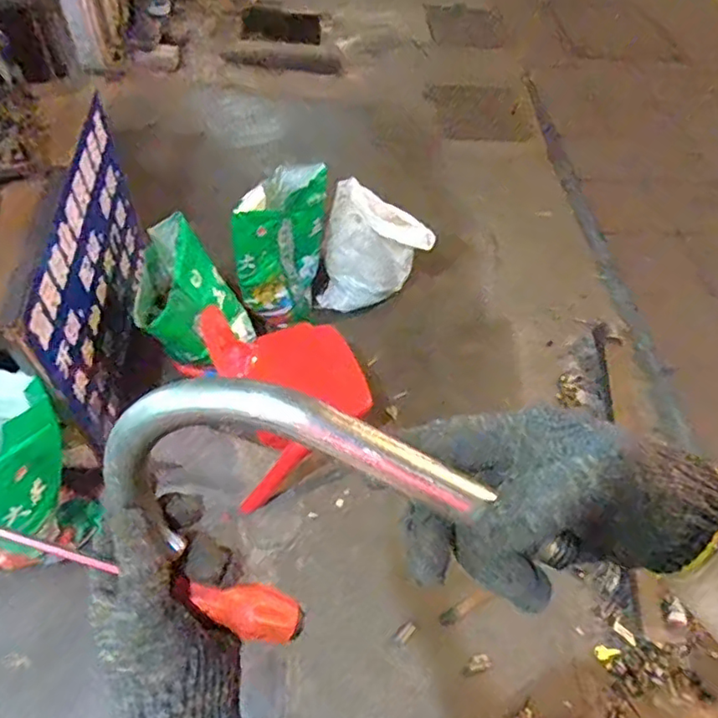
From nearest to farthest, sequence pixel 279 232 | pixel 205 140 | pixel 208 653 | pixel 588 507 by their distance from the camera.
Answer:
1. pixel 588 507
2. pixel 208 653
3. pixel 279 232
4. pixel 205 140

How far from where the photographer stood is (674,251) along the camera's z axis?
1.760m

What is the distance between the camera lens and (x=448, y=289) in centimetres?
181.0

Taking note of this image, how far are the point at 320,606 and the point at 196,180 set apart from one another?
5.634 ft

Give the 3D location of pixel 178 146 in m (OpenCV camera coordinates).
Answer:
(-0.687, -0.808, 2.256)

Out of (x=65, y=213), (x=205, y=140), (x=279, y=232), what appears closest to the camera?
(x=65, y=213)

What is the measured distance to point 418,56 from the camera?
7.875 feet

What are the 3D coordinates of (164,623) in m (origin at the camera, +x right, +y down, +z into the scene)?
(-0.108, 0.147, 0.330)

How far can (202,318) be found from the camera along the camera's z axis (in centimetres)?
119.9

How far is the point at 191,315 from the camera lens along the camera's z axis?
4.347ft

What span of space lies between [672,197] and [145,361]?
1496mm

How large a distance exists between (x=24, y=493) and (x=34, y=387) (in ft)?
0.686

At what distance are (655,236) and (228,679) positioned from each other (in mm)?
1812

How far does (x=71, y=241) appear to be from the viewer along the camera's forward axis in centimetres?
117.8

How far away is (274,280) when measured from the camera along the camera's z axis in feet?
5.273

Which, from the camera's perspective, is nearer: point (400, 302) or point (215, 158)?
point (400, 302)

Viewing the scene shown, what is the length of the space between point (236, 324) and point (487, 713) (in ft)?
3.418

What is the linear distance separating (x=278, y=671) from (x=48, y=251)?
927 mm

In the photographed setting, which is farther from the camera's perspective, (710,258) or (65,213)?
(710,258)

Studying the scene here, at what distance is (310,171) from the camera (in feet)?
4.962

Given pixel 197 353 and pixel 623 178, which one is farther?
pixel 623 178

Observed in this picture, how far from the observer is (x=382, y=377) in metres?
1.765

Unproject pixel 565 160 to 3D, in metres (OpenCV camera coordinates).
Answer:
(0.638, -0.615, 1.834)
